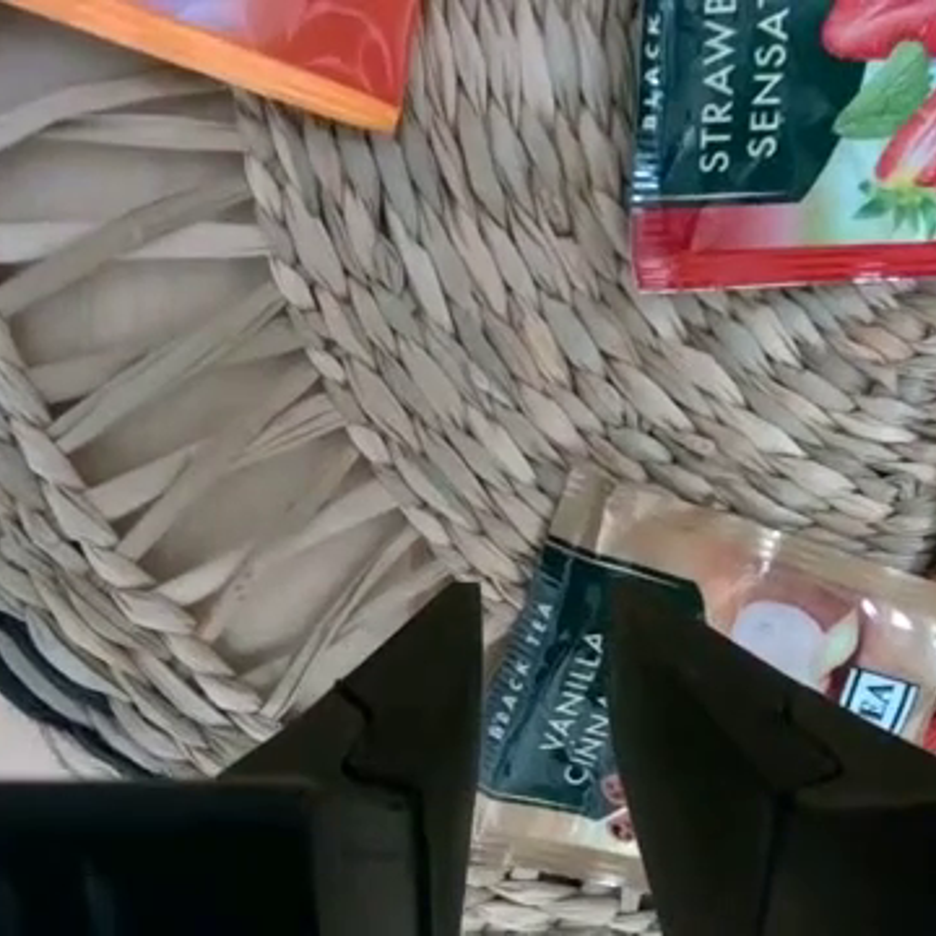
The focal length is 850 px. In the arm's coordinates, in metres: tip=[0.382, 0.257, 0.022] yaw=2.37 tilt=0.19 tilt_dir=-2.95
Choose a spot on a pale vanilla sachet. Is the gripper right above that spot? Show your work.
Pale vanilla sachet: pixel (555, 713)
Spot straight below the gripper: (527, 584)
Offset right in the image ~ 0.004 m
Offset up in the image ~ -0.021 m
Image right, in the arm's axes = (cos(yaw), sin(yaw)) = (cos(2.37), sin(2.37)) = (-0.717, 0.697)
Image up, in the arm's axes = (-sin(yaw), cos(yaw)) = (-0.697, -0.717)
Move = offset right * image right + offset up * image up = 0.004 * (-0.717, 0.697) + (-0.021) * (-0.697, -0.717) = (0.012, 0.018) m
Target = tip + move = (0.382, 0.257) + (0.012, 0.018) = (0.394, 0.275) m
Distance to move = sqrt(0.012**2 + 0.018**2) = 0.022 m
Lined up (within 0.02 m)? 0.022 >= 0.02, so no
